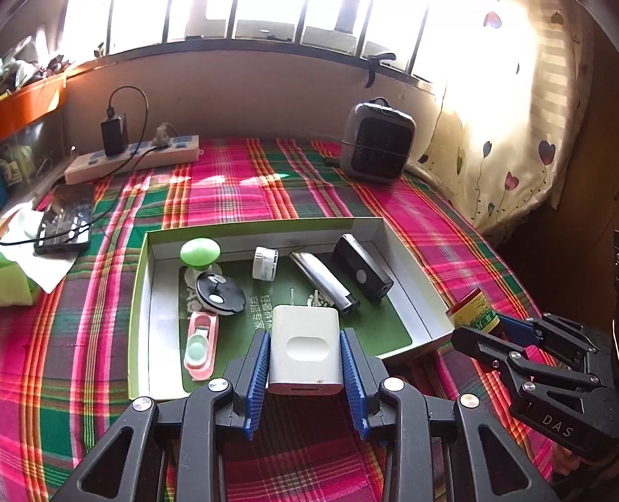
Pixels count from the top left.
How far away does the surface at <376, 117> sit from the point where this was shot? approximately 14.1 in
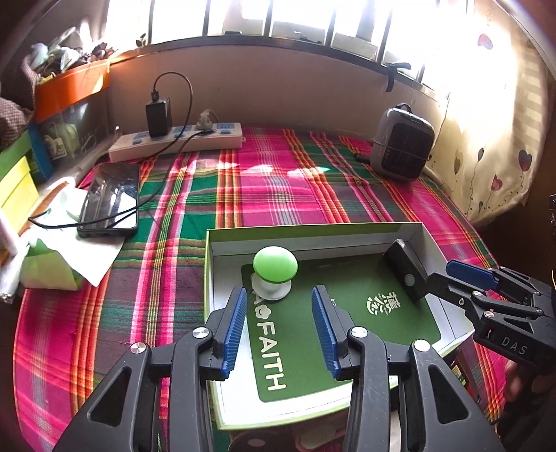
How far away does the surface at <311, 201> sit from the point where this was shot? approximately 10.7 in
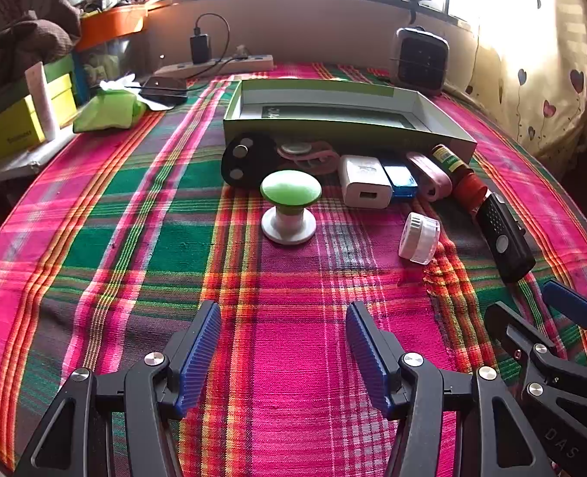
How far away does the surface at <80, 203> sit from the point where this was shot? approximately 7.0 in
